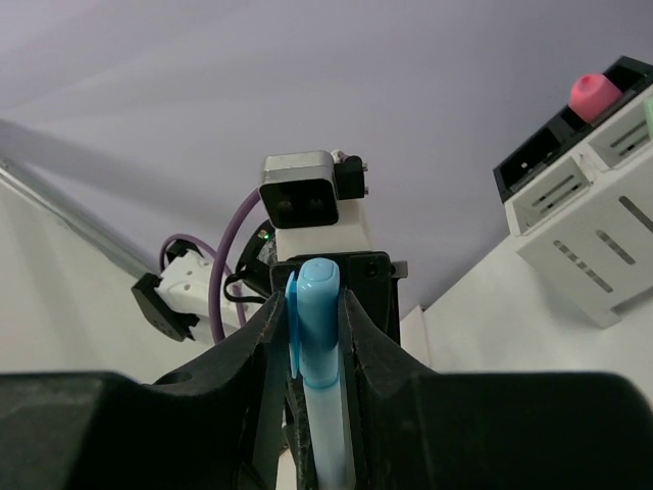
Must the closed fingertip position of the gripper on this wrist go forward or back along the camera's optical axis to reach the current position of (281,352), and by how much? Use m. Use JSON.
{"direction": "back", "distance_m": 0.060}

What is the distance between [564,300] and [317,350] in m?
0.47

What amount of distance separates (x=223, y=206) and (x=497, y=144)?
0.48 meters

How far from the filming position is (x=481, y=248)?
0.71 meters

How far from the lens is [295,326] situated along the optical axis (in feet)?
0.35

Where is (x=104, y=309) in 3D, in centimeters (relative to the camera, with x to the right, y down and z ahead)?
(-46.4, 12.8, 82.9)

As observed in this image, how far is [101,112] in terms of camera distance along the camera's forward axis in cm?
70.5

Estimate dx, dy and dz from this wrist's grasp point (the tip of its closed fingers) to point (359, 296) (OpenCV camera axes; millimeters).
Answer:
(21, 6, 62)

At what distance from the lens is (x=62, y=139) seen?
2.421ft

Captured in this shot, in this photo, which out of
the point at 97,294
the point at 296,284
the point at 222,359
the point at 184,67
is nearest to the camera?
the point at 222,359

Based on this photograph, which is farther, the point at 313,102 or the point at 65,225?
the point at 65,225

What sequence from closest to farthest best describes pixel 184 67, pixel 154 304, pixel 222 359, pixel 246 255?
pixel 222 359 < pixel 246 255 < pixel 154 304 < pixel 184 67

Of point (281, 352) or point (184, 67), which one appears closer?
point (281, 352)

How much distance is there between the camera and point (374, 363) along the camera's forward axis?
8.1 centimetres

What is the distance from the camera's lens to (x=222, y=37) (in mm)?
625

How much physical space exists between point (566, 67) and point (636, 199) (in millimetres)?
349

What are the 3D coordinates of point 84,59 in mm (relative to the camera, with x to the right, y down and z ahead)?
(-410, -316, 669)

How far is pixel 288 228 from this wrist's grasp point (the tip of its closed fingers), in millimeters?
105

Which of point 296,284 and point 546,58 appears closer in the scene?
point 296,284

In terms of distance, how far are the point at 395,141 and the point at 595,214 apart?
36.7 centimetres

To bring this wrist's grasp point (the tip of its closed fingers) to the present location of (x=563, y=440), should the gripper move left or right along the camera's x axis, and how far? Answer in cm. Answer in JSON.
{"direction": "right", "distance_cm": 2.3}

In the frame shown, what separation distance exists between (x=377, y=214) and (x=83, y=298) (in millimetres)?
624

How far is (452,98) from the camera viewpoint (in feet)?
2.03

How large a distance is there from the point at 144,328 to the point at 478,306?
0.65 m

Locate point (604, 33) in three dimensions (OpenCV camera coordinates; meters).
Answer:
(0.385, -0.300, 0.557)

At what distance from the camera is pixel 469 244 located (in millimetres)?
712

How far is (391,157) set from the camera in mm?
670
